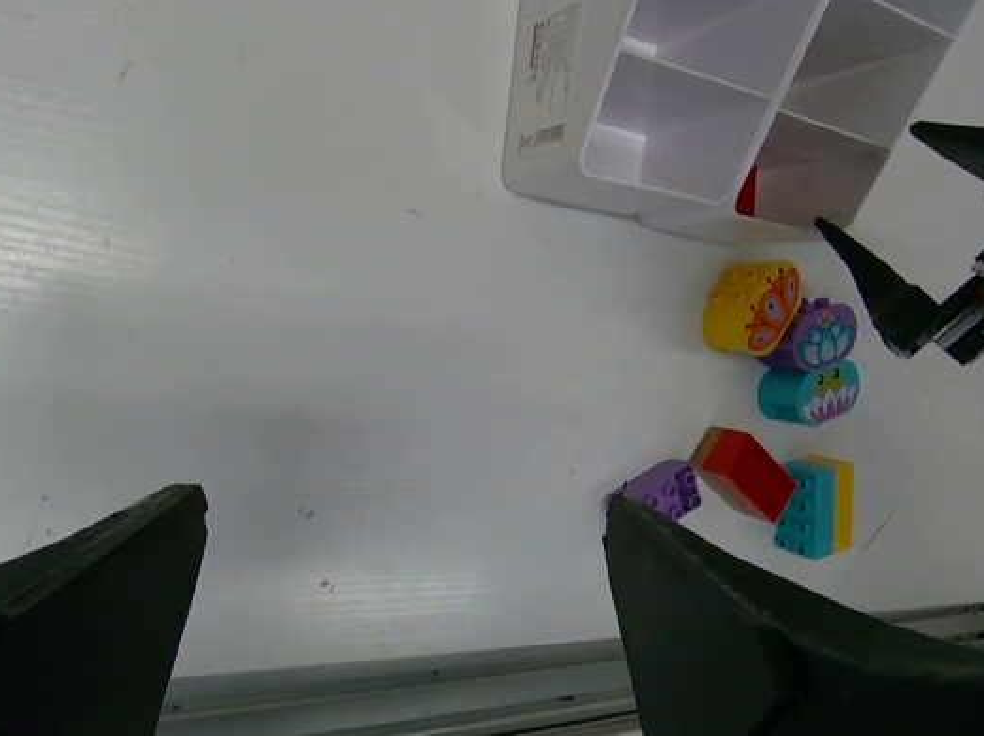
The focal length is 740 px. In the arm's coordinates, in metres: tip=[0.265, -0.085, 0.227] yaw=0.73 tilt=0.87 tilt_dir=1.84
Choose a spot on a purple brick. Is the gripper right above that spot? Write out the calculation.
Purple brick: pixel (818, 338)
Going straight down, the gripper lands at: (201, 407)
Gap right in the picture: about 0.380 m
Gap up in the picture: about 0.033 m
Picture right, in the arm's axes = (cos(yaw), sin(yaw)) = (cos(0.73), sin(0.73)) = (0.745, 0.667)
Picture up, in the arm's axes = (-sin(yaw), cos(yaw)) = (-0.667, 0.745)
Move = gap right * picture right + gap up * picture up = 0.380 * (0.745, 0.667) + 0.033 * (-0.667, 0.745) = (0.261, 0.278) m
Target = tip + move = (0.265, -0.085) + (0.261, 0.278) = (0.526, 0.193) m
Distance to move = sqrt(0.261^2 + 0.278^2) = 0.381 m
Lined up (within 0.02 m)? 0.381 >= 0.02, so no
